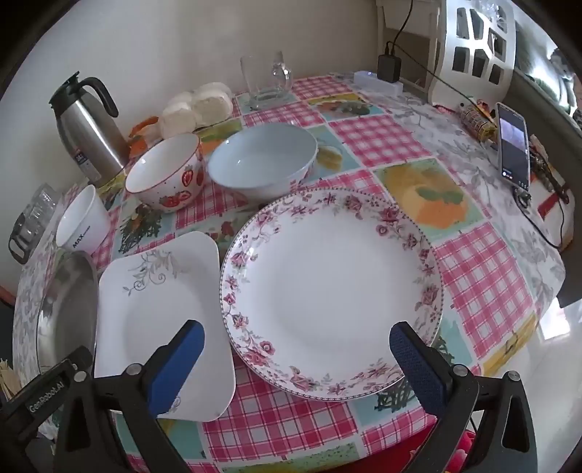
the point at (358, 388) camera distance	12.9 centimetres
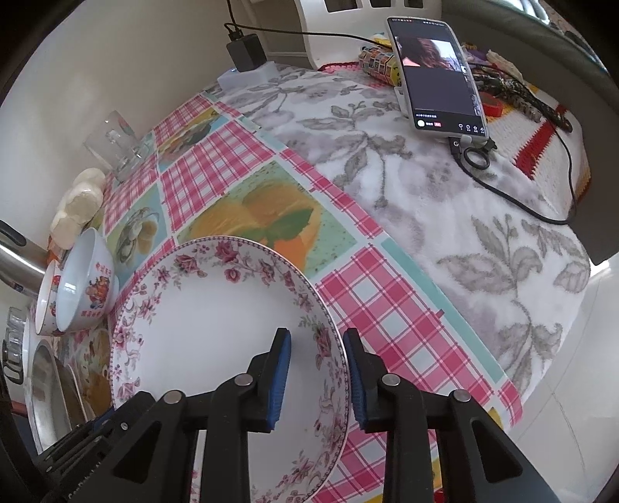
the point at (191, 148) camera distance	25.0 centimetres
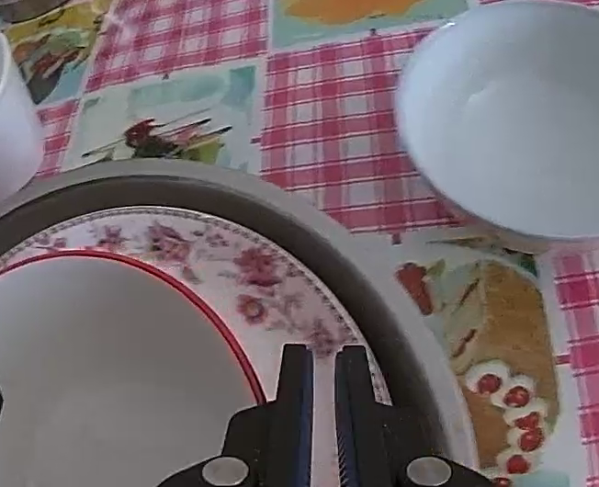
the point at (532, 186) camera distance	20.1 centimetres
